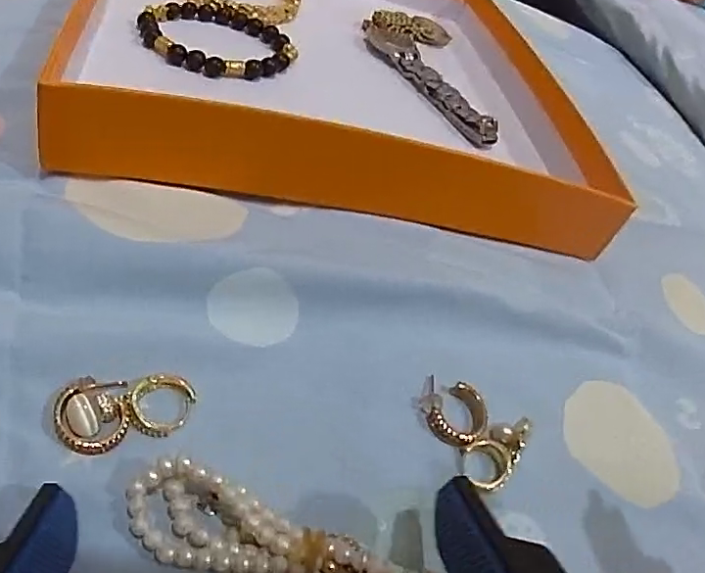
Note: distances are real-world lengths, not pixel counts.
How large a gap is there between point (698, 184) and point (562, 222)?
200 mm

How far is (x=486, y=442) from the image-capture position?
0.153m

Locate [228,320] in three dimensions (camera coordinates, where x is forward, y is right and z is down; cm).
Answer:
(15.2, -3.2, 0.9)

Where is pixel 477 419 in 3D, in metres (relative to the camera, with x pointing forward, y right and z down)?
(0.159, 0.034, 0.035)

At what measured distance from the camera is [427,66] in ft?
0.898

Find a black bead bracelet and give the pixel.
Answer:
(216, 40)

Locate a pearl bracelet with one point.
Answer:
(252, 542)

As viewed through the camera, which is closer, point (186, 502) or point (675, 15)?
point (186, 502)

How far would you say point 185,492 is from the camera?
0.116m

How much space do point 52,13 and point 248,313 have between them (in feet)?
0.584

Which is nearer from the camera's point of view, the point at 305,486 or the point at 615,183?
the point at 305,486

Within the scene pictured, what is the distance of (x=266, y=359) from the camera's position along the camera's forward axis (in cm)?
14.9

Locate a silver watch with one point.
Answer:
(434, 85)

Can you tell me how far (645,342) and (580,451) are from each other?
0.226ft

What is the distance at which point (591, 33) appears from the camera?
0.506m

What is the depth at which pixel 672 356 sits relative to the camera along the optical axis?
0.697 feet

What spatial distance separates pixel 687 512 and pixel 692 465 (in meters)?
0.020

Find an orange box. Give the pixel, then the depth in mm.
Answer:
(309,158), 174 mm

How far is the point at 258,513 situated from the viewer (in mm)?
117

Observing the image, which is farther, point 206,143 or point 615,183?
point 615,183

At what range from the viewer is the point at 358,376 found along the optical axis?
155 mm
